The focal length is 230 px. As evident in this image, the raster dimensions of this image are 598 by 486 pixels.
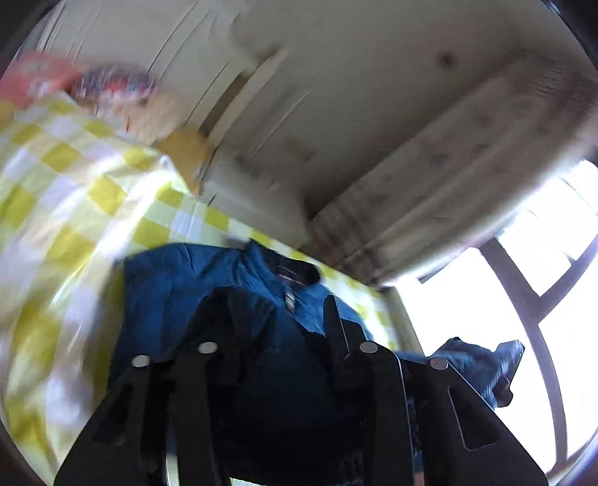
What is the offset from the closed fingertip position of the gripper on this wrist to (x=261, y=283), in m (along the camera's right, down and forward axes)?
(-0.072, 0.029, 0.286)

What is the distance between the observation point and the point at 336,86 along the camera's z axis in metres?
0.877

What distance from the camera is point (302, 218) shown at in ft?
3.656

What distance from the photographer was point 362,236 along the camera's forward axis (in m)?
1.054

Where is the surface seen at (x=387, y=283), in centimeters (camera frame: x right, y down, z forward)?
(30.9, 12.3, 77.6)

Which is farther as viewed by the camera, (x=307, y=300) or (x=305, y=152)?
(x=305, y=152)

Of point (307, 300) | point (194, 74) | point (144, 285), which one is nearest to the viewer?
point (144, 285)

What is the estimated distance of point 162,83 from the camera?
68.8 centimetres

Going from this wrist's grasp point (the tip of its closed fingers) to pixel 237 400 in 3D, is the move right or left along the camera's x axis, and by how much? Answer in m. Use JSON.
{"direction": "left", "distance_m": 0.023}

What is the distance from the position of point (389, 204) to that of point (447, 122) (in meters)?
0.529

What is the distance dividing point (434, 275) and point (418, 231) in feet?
1.717

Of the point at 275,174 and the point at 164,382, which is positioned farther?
the point at 275,174

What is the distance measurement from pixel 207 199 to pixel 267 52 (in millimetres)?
694

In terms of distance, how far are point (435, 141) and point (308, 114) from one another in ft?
2.038

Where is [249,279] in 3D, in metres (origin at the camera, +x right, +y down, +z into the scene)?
(-0.091, 0.055, 0.404)

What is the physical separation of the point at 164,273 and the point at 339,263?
87.1 centimetres

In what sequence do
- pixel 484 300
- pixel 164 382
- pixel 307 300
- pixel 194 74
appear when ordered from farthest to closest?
pixel 484 300 → pixel 194 74 → pixel 307 300 → pixel 164 382

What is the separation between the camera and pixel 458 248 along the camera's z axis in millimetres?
637

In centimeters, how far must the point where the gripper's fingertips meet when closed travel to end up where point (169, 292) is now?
24.4

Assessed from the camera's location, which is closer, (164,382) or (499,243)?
(164,382)

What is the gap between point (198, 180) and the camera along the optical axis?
0.768 meters

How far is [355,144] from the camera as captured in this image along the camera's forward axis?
110.4 centimetres

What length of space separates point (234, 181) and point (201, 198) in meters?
0.173

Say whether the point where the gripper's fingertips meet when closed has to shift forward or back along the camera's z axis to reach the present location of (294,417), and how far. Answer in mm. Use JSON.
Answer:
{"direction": "back", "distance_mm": 63}

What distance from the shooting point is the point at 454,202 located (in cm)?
72.3

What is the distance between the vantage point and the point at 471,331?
0.858m

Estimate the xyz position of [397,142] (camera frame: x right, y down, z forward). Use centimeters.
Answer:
(53.3, -58.5, 110.6)
